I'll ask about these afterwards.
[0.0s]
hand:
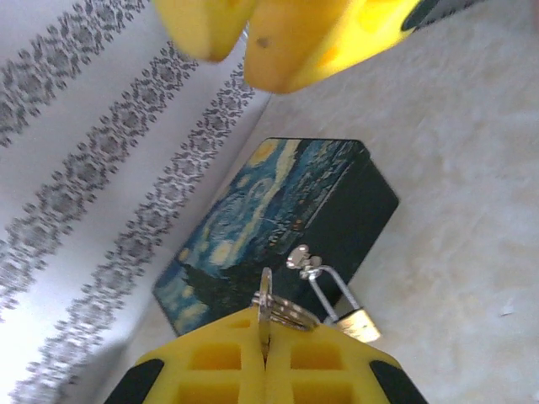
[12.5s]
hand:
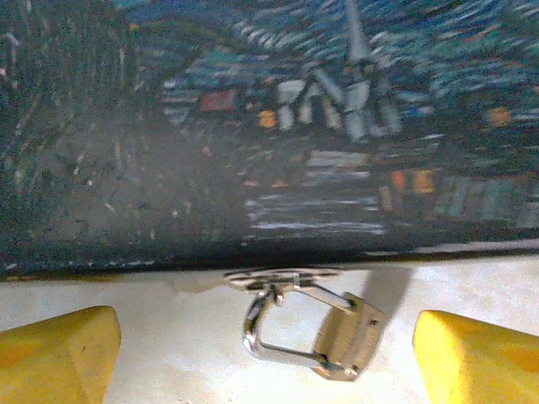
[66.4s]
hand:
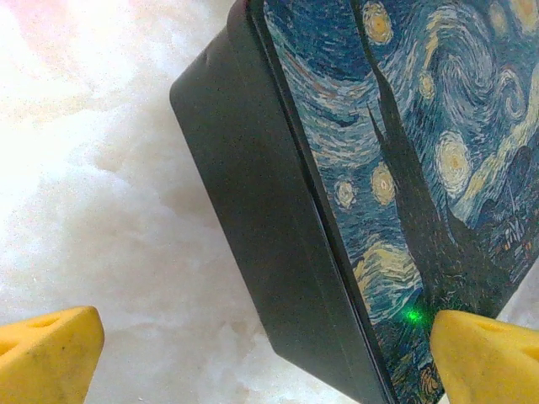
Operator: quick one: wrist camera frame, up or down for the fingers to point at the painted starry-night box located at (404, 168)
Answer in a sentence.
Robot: Nudge it up.
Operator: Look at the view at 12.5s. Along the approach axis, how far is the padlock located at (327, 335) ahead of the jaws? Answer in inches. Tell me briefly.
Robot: 0.6 inches from the fingertips.
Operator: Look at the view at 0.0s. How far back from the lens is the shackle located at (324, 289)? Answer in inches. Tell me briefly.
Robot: Estimated at 11.8 inches.
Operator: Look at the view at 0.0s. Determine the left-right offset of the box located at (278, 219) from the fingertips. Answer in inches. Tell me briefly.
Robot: Approximately 0.4 inches to the right.
